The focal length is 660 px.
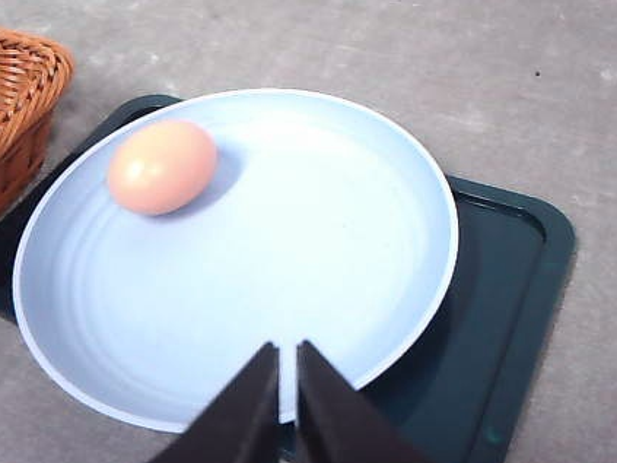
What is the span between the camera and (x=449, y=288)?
29.9 centimetres

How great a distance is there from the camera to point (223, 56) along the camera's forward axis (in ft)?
1.413

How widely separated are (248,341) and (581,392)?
0.444ft

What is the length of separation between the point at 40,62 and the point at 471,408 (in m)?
0.275

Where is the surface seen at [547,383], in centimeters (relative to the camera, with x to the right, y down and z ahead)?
(9.6, 6.1, 27.2)

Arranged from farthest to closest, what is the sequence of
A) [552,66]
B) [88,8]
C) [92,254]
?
1. [88,8]
2. [552,66]
3. [92,254]

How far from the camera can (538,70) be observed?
1.300ft

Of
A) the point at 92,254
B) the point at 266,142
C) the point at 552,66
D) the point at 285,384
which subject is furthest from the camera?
the point at 552,66

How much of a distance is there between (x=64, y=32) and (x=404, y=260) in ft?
1.032

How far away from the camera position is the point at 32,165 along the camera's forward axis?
0.357 metres

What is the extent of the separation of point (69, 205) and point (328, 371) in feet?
0.806

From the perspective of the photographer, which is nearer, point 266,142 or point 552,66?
point 266,142

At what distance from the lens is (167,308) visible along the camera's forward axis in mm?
299

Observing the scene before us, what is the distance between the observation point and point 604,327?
286 mm

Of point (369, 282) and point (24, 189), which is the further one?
point (24, 189)

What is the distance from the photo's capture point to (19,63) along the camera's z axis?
1.169 feet

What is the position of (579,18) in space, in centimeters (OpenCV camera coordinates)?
(17.4, -13.7, 42.6)

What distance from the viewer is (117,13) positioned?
0.475 m

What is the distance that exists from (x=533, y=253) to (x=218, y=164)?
16.3cm

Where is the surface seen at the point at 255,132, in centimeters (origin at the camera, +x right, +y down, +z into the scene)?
(-2.9, -5.4, 35.7)

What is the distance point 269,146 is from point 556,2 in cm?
22.9

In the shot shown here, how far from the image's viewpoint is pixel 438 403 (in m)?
0.265

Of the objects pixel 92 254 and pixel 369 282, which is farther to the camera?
pixel 92 254
